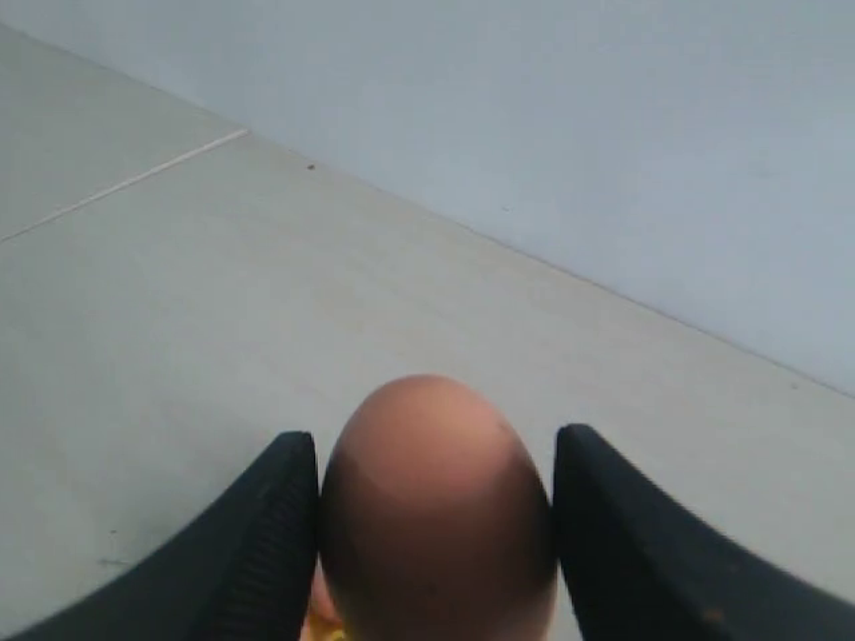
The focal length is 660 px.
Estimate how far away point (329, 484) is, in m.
0.114
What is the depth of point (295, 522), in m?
0.102
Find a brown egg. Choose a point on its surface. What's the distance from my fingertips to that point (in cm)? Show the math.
Where the fingertips would meet: pixel (433, 479), depth ≈ 12.0 cm
Brown egg: pixel (437, 548), depth ≈ 10.0 cm
Ahead = object depth - fingertip depth = 10.0 - 12.0 = -2.0 cm
Right of the fingertips ≈ 0.0 cm
Down from the fingertips ≈ 0.5 cm
Total distance = sqrt(ahead^2 + right^2 + down^2) = sqrt((-2.0)^2 + 0.0^2 + 0.5^2) = 2.1 cm
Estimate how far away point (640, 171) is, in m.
0.418
